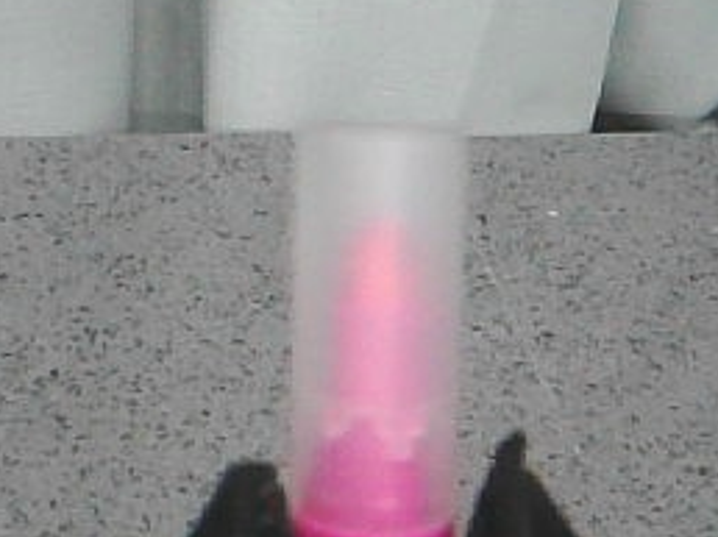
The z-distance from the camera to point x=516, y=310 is 36.6 cm.
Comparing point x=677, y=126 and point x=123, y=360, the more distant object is point x=677, y=126.
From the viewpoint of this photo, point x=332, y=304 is 10.7 cm away.
